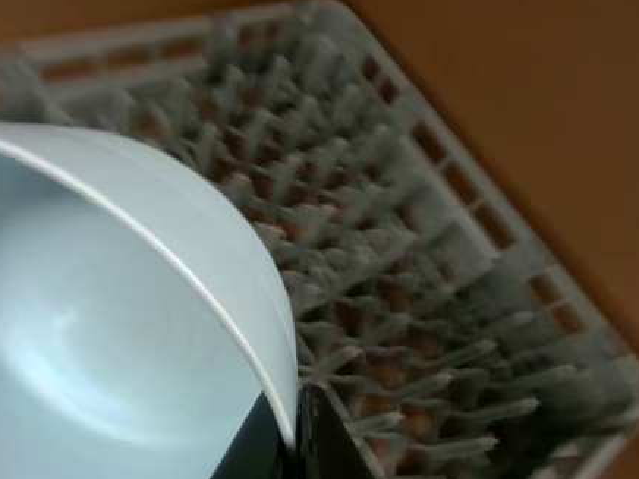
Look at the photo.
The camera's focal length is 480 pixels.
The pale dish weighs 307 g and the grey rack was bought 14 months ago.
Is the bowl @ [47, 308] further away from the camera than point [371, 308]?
no
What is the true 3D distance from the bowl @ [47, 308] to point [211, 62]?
396 mm
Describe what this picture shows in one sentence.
A smooth, pale bluish-white dish is seen up close at the tip of a dark gripper, in front of a blurry grey plastic rack with rows of prongs on a brown surface.
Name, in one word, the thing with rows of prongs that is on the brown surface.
Rack
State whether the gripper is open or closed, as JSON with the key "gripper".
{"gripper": "closed"}
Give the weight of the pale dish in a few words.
307 g
